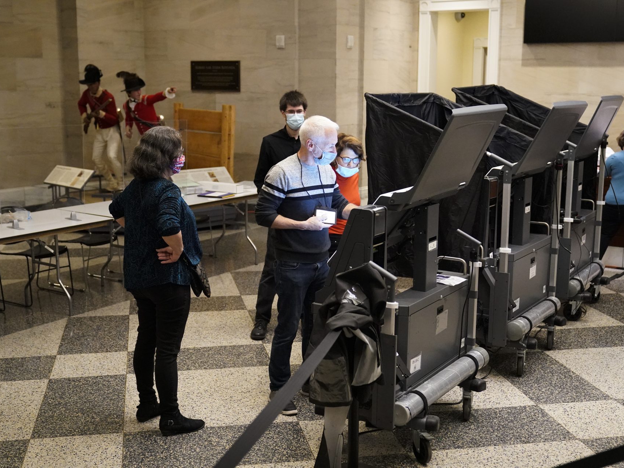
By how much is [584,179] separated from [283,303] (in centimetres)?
339

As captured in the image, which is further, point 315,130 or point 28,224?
point 28,224

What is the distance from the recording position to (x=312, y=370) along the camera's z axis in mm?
2477

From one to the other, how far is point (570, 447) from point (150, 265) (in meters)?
2.25

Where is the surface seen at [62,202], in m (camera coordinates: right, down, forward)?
(-2.35, -0.29, 6.81)

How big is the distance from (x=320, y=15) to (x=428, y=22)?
201cm

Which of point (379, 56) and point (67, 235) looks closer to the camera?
point (67, 235)

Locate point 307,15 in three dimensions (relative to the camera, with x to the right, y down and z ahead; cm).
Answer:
(-5, -293, 968)

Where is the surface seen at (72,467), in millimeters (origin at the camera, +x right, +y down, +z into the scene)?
(-1115, 1089, 3374)

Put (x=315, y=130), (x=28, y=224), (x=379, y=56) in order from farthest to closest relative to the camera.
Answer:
(x=379, y=56), (x=28, y=224), (x=315, y=130)

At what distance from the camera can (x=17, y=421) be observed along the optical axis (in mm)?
3843

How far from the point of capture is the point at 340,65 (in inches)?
379

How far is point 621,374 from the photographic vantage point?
455cm

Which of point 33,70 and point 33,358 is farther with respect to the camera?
point 33,70

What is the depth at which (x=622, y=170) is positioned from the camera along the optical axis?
6.56 m

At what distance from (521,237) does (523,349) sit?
0.72 metres

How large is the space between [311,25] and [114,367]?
6.37 m

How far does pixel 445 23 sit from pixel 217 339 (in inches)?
359

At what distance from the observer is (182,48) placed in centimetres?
1079

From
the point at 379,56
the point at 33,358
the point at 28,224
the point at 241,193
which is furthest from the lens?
the point at 379,56

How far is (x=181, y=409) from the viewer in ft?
13.1

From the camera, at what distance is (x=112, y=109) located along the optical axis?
9139 mm

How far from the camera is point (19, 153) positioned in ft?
23.0
